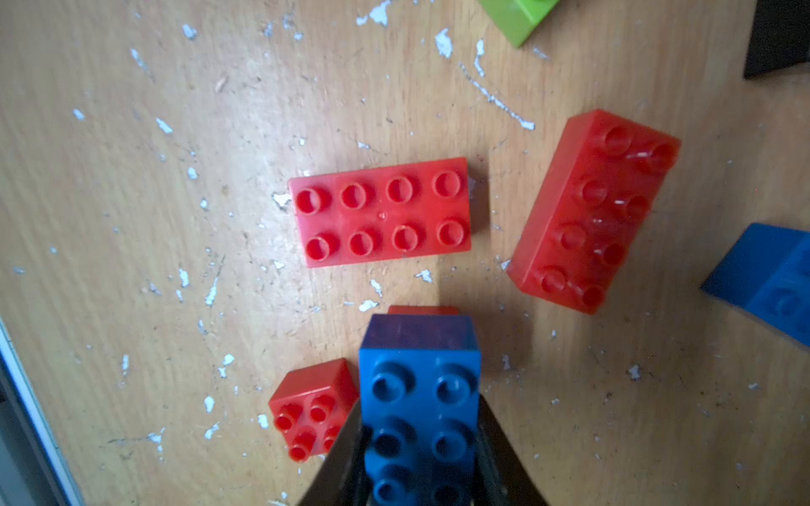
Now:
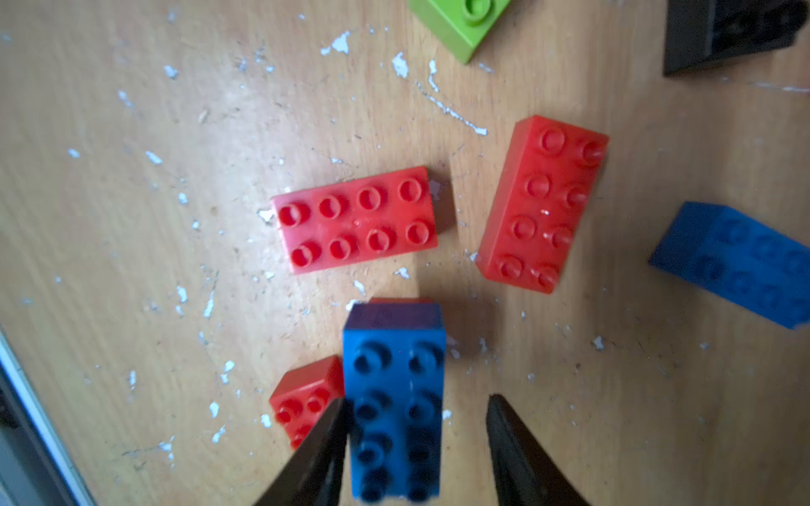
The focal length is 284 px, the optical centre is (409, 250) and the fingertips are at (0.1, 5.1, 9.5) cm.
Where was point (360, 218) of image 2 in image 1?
[387, 211]
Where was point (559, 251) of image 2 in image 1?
[608, 268]
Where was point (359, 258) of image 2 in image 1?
[381, 256]
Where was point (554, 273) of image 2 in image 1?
[600, 292]
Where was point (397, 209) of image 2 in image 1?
[430, 204]
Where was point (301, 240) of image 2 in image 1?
[318, 231]
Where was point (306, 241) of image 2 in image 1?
[323, 232]
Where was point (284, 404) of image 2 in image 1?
[285, 409]
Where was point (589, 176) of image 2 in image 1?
[653, 184]
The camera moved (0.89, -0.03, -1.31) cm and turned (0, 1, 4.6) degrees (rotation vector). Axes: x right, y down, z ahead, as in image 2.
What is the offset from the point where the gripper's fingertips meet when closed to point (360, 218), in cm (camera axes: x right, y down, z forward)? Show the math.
In image 1: (387, 211)
Lens distortion: small
Without the rotation = (387, 211) rotated by (0, -1, -4.6) degrees = (379, 213)
Shift in x = 379 - 360 = 19 px
Pixels from centre = 379 - 409 = -30 px
Depth = (focal length * move right - pixels from centre * move ahead) / shift = (284 * 0.89 - (-30) * (-1.31)) / 19 = (252.76 - 39.3) / 19 = 213.46 / 19 = 11.2 cm
Right of the camera = (x - centre x) * depth / focal length = (360 - 409) * 11.2 / 284 = -1.9 cm
Down from the camera = (y - centre y) * depth / focal length = (218 - 250) * 11.2 / 284 = -1.3 cm
Offset = (right, down, depth) - fingertips = (-1.9, -1.3, 11.2) - (0.1, 5.1, 9.5) = (-2.0, -6.4, 1.7) cm
Would the fingertips close on that exact spot? no
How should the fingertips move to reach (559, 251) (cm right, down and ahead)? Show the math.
In image 1: (608, 268)
Lens distortion: small
Without the rotation = (608, 268) rotated by (0, -1, -4.6) degrees = (601, 252)
Shift in x = 601 - 559 = 42 px
Pixels from centre = 601 - 409 = 192 px
Depth = (focal length * move right - pixels from centre * move ahead) / shift = (284 * 0.89 - 192 * (-1.31)) / 42 = (252.76 - (-251.52)) / 42 = 504.28 / 42 = 12.0 cm
Right of the camera = (x - centre x) * depth / focal length = (559 - 409) * 12.0 / 284 = 6.3 cm
Down from the camera = (y - centre y) * depth / focal length = (251 - 250) * 12.0 / 284 = 0.0 cm
Offset = (right, down, depth) - fingertips = (6.3, 0.0, 12.0) - (0.1, 5.1, 9.5) = (6.2, -5.1, 2.5) cm
Would the fingertips close on that exact spot? no
